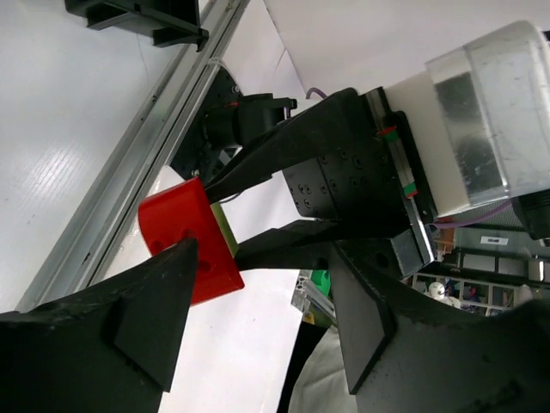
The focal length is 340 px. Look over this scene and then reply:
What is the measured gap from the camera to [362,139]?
0.132m

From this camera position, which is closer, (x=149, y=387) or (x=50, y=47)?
(x=149, y=387)

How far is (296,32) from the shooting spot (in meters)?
0.672

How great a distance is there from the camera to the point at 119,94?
1.315ft

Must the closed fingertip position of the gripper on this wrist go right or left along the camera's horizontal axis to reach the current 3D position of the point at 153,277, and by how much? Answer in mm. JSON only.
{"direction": "left", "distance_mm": 29}

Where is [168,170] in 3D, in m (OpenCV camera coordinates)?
(-0.147, -0.054, 0.465)

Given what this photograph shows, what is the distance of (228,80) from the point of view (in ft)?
1.836

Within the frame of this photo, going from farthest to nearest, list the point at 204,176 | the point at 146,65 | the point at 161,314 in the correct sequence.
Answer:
the point at 204,176 > the point at 146,65 > the point at 161,314

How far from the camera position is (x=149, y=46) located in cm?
43.1

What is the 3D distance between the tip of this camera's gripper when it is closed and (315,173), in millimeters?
59

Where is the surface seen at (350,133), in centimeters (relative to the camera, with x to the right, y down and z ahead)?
(2.9, -2.9, 13.1)

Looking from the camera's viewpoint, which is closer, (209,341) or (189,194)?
(189,194)

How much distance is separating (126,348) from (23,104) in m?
0.337

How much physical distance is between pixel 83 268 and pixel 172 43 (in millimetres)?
298

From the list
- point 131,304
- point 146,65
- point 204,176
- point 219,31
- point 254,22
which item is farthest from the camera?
point 254,22

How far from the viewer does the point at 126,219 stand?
0.430 m

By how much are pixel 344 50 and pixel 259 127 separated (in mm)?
348

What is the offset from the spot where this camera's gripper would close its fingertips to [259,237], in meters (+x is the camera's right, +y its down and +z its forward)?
(-0.003, 0.000, 0.056)

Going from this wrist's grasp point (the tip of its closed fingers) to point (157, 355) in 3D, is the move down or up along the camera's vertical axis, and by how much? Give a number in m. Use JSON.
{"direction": "down", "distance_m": 0.027}

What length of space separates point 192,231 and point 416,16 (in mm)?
606

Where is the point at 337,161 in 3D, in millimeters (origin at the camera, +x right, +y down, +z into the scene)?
(30, -24, 165)

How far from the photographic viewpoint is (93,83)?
0.371 meters

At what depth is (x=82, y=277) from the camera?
384mm

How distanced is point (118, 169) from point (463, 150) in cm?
39.1

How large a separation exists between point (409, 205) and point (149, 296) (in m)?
0.106

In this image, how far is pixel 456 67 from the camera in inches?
4.91
